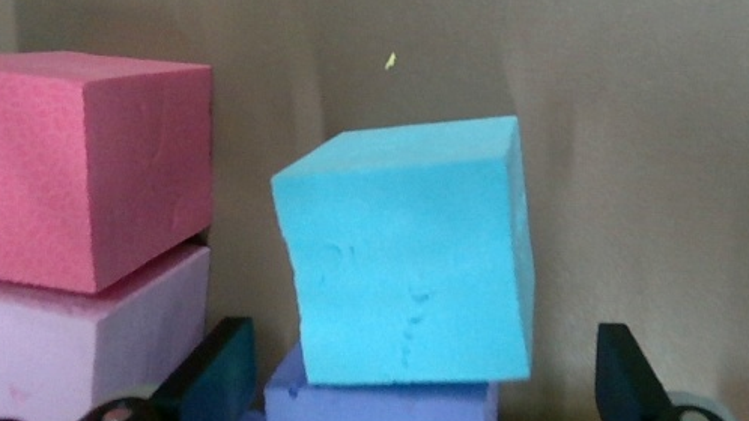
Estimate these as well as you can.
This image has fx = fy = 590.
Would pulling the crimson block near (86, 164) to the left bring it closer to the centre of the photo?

No.

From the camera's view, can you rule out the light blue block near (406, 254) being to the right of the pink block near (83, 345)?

No.

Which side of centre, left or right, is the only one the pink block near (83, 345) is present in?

Left.

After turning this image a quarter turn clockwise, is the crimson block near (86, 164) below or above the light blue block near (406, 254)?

Above.

